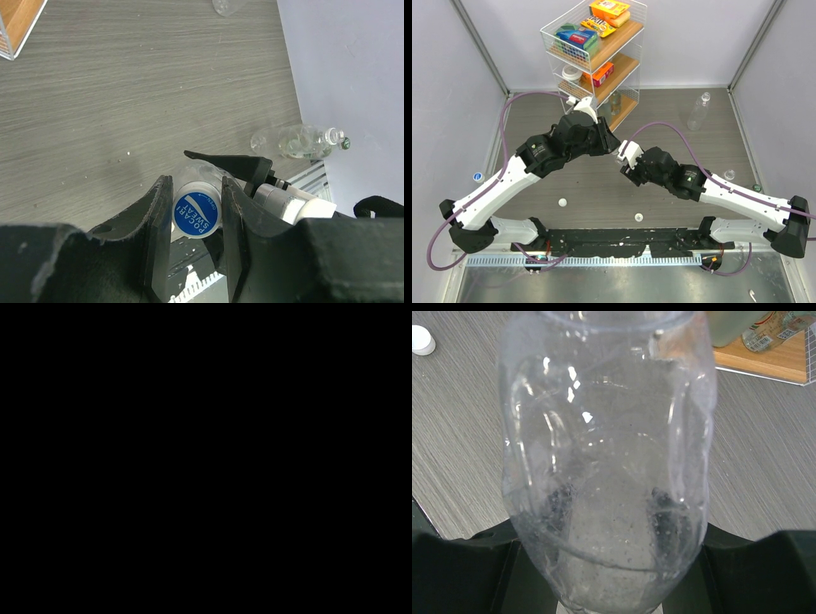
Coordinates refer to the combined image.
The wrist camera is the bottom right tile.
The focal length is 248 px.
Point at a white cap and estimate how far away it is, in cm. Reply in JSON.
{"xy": [421, 339], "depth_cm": 28.9}
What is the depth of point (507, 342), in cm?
33.4
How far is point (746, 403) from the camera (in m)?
0.41
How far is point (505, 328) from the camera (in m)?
0.33
